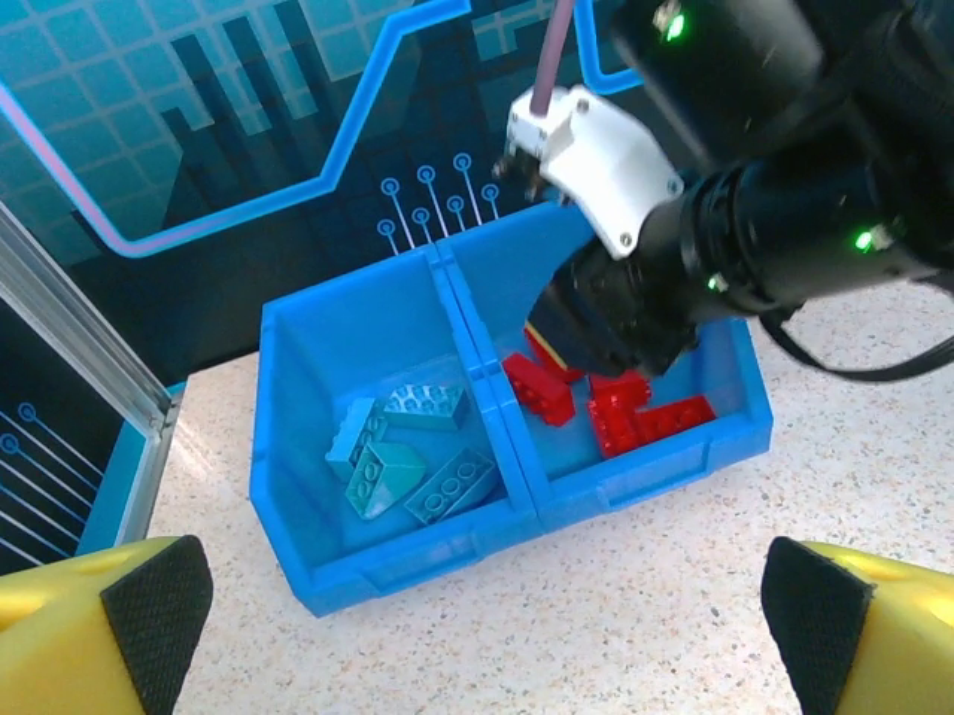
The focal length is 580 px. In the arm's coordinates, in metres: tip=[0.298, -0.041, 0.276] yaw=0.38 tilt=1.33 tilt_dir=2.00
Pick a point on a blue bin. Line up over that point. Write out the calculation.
Blue bin: pixel (434, 559)
Going straight down, the gripper lands: below the picture
Gap right in the picture ~ -0.085 m
Gap up in the picture ~ 0.137 m
Picture right, in the arm's axes = (cos(yaw), sin(yaw)) = (cos(0.38), sin(0.38)) = (0.929, 0.371)
Picture up, in the arm's axes = (-sin(yaw), cos(yaw)) = (-0.371, 0.929)
Move = gap right * picture right + gap up * picture up = -0.085 * (0.929, 0.371) + 0.137 * (-0.371, 0.929) = (-0.130, 0.096) m
Goal = tip + move = (0.298, -0.041) + (-0.130, 0.096) = (0.168, 0.055) m
Distance to move = sqrt((-0.130)**2 + 0.096**2) = 0.162 m
Lined up already (within 0.02 m)? 0.162 >= 0.02, so no
